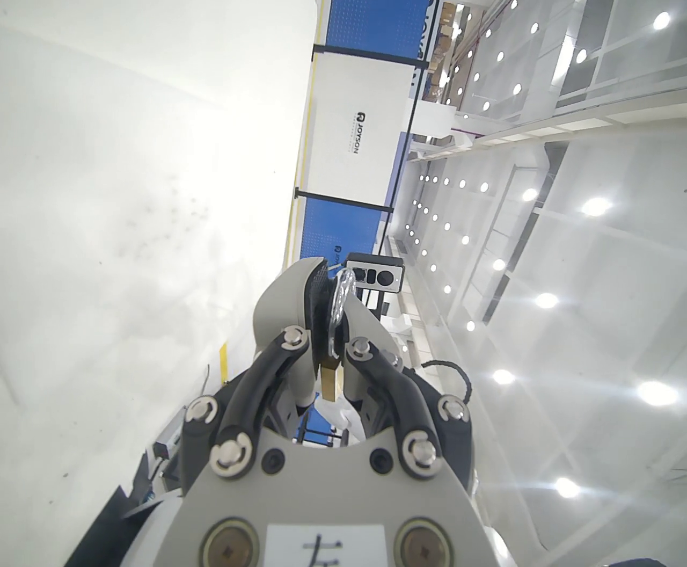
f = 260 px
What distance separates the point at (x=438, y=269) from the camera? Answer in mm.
10310 mm
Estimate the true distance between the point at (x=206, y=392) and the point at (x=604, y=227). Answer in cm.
809.1 cm
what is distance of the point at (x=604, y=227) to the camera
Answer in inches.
210.5 in
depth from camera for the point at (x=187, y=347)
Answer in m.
0.324 m
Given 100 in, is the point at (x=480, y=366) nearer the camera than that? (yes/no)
no
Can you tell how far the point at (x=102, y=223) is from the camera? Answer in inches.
6.6 in
